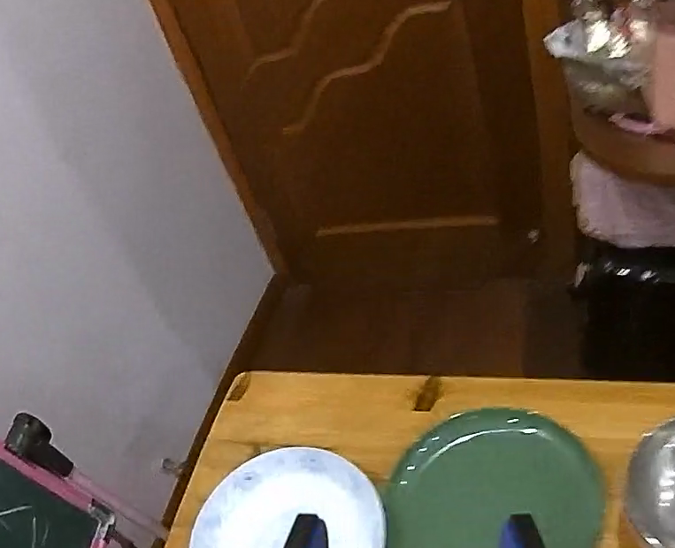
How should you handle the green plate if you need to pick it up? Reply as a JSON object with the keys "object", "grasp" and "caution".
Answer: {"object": "green plate", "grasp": "pinch the rim with one finger above and one below", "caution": "lift slowly, keep it level and avoid knocking the items beside it"}
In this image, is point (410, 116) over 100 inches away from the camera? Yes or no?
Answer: no
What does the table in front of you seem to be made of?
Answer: It seems to be made of wood, with visible grain and knots.
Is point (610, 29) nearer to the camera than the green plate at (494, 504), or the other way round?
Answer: the green plate at (494, 504)
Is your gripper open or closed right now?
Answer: My gripper is open, with its two dark fingertips well apart.
